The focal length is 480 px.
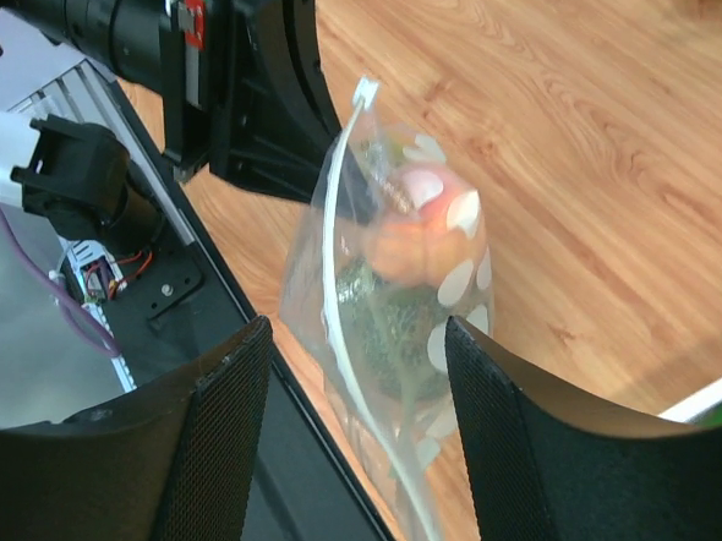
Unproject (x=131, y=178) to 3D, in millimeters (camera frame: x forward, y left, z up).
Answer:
(510, 249, 100)

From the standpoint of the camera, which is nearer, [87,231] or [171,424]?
[171,424]

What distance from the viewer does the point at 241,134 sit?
224 mm

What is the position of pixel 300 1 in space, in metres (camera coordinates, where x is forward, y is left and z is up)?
(0.192, 0.025, 0.111)

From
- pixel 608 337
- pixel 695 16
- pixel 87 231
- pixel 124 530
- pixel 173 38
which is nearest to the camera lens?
pixel 124 530

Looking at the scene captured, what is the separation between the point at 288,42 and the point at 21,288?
0.48 meters

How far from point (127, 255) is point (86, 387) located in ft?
0.44

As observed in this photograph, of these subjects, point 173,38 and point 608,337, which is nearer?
point 173,38

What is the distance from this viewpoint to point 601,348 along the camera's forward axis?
375mm

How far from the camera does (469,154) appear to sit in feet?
1.52

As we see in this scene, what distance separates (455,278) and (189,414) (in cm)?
18.3

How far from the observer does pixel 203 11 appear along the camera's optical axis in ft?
0.54

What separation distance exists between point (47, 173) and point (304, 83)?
272mm

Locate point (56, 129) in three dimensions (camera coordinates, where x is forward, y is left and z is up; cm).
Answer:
(37.2, 24.2, 11.3)

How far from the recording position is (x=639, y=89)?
1.478 feet

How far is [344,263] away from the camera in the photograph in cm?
20.6

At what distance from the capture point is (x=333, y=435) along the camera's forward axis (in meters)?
0.39

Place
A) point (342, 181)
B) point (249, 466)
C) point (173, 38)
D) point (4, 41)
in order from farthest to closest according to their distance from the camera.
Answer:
1. point (4, 41)
2. point (342, 181)
3. point (173, 38)
4. point (249, 466)

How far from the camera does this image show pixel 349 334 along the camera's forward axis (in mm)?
202

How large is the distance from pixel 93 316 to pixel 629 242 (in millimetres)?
512

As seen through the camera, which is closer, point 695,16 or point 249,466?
point 249,466

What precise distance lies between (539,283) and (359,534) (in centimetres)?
24.8

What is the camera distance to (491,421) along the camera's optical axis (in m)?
0.10
